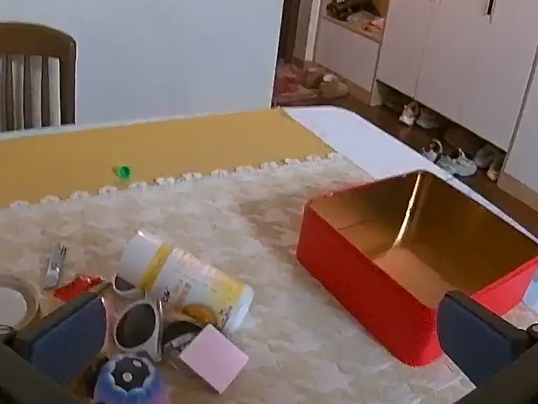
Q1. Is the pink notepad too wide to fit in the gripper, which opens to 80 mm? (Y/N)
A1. N

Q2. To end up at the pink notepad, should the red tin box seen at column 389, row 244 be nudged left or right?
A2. left

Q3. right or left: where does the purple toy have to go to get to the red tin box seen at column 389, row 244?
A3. right

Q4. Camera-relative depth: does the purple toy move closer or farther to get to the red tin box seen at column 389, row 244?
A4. farther

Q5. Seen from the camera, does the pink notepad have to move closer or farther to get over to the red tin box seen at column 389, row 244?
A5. farther

